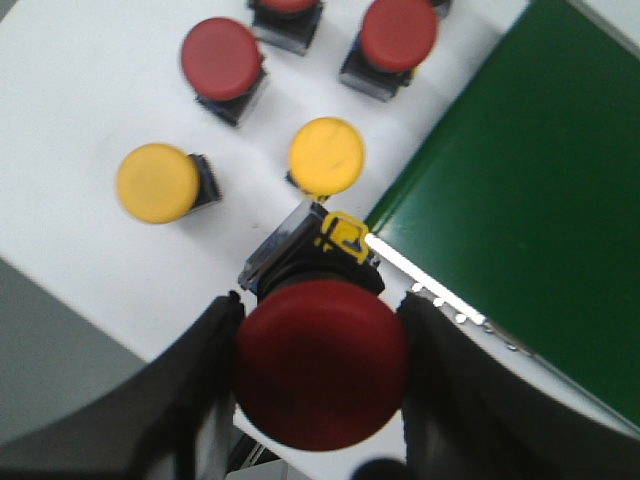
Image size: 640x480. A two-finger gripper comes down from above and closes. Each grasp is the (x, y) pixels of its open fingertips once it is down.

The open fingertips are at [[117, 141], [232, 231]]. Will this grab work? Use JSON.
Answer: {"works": false, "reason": "blocked"}

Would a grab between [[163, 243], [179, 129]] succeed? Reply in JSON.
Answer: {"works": true}

